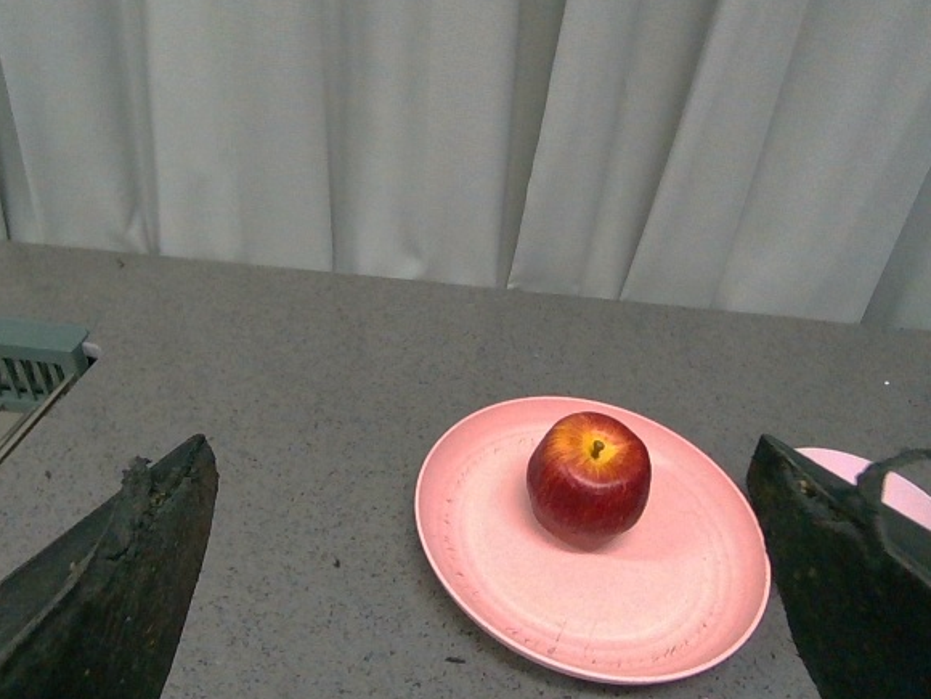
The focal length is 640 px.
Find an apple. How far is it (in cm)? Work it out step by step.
Position in the image: (589, 470)
Edges: (552, 532), (627, 427)
Size in the image = sqrt((627 - 552)^2 + (532 - 427)^2) = 129 px
Real size ≈ 8.3 cm
Depth = focal length * real size / size in the image = 640 * 8.3 / 129 = 41.2 cm
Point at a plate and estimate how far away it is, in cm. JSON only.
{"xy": [654, 606], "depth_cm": 39.5}
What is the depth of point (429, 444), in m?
0.513
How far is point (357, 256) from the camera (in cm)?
75.1
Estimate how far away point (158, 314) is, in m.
0.658
